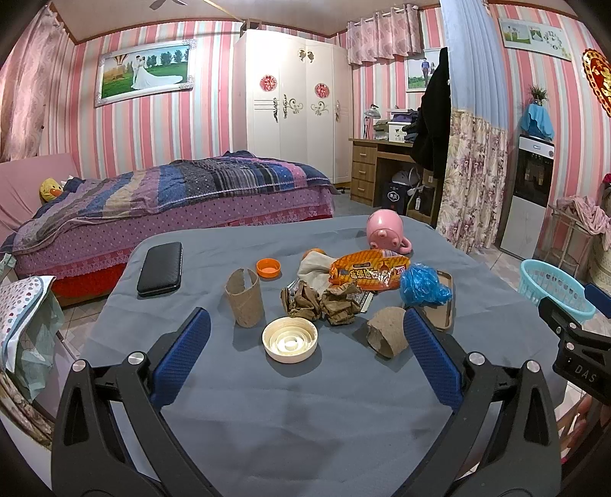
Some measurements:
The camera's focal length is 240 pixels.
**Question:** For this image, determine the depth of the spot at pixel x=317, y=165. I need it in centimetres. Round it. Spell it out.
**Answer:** Three hundred two centimetres

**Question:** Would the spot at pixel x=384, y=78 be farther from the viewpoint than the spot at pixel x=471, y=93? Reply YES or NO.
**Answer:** YES

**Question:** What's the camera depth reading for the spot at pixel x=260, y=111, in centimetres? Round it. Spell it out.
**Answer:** Two hundred thirty-seven centimetres

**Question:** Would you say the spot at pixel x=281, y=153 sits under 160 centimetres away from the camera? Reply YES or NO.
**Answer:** NO

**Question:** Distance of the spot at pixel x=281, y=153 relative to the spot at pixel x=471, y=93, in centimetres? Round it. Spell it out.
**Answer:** Two hundred twenty-two centimetres

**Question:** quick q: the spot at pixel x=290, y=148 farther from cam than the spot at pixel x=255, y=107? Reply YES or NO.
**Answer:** YES

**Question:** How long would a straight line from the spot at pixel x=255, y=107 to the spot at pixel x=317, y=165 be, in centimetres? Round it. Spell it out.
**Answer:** One hundred thirteen centimetres

